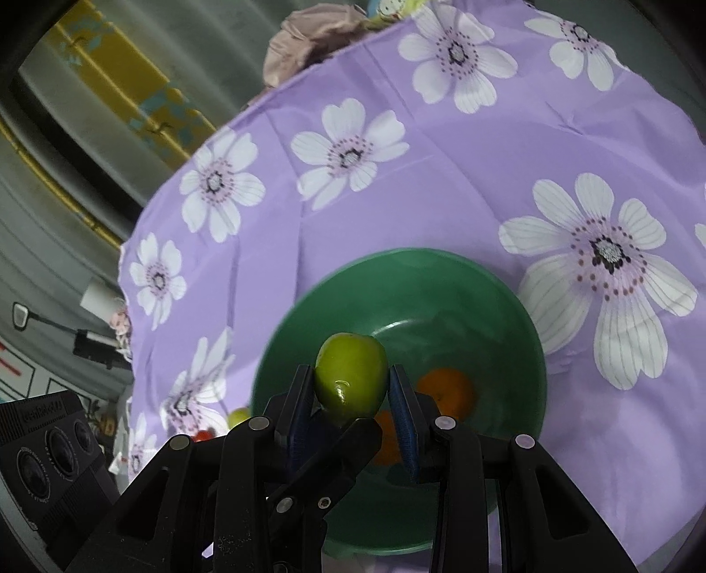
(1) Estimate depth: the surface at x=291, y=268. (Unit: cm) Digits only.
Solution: 37.2
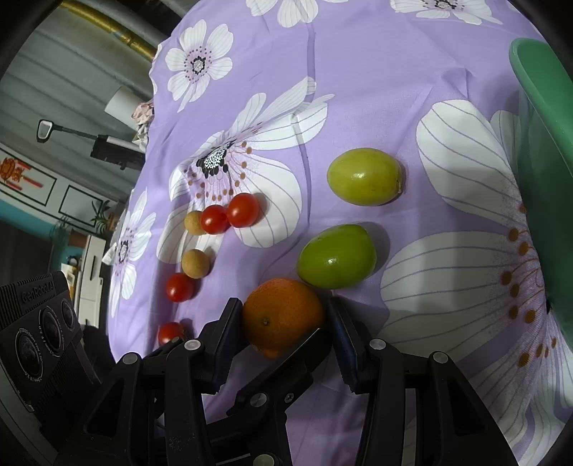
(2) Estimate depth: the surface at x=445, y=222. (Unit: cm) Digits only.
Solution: 9.1
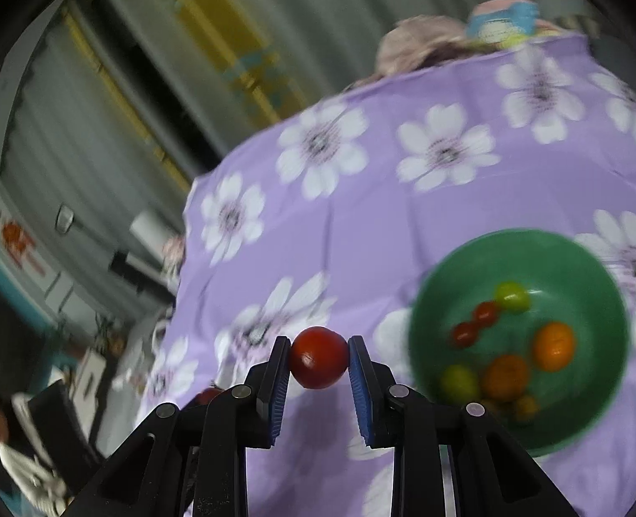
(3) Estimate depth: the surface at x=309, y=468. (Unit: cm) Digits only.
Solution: 20.3
